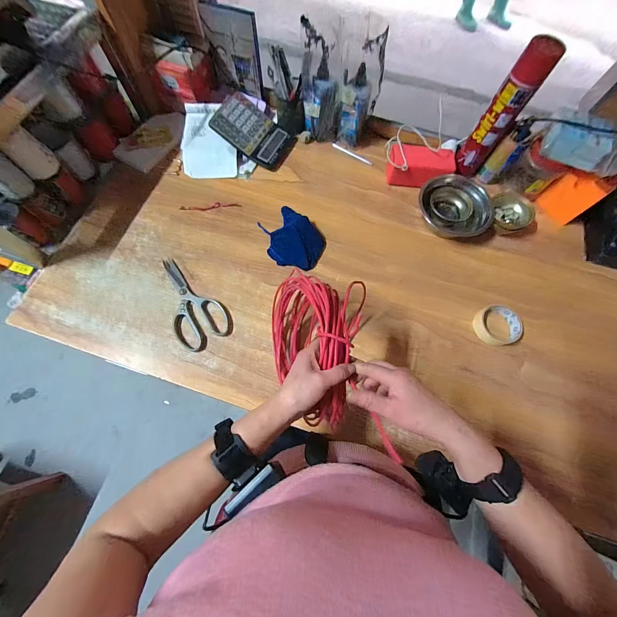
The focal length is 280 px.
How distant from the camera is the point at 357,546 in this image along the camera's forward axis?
0.202m

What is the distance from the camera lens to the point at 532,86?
0.541m

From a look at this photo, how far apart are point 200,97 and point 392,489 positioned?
3.051ft

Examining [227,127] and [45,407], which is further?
[45,407]

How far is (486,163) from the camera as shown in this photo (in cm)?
71.1

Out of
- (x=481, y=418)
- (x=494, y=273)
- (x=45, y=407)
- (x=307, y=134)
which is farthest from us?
(x=45, y=407)

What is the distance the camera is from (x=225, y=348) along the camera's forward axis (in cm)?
56.9

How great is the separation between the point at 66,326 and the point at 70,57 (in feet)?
1.875

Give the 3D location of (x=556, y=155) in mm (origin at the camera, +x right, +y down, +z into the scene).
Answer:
(526, -324, 593)

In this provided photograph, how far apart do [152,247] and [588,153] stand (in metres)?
0.964

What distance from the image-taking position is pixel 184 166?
0.713 meters

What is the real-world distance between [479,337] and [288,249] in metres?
0.454

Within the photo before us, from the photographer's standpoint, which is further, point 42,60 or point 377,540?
point 42,60

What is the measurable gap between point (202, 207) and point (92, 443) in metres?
1.209

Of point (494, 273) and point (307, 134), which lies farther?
point (307, 134)

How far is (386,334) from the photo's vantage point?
59.2 centimetres

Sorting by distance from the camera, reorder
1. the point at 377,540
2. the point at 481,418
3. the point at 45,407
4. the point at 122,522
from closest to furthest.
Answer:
the point at 377,540 < the point at 122,522 < the point at 481,418 < the point at 45,407

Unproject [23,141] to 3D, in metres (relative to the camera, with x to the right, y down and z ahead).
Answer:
(-0.564, -0.331, 0.552)

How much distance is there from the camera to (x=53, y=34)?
1.830ft

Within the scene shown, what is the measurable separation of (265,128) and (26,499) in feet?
5.012

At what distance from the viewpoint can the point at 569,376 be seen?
0.572 m

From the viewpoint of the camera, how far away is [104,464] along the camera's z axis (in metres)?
1.189

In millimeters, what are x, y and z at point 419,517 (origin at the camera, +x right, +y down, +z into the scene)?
(108, 203, 271)
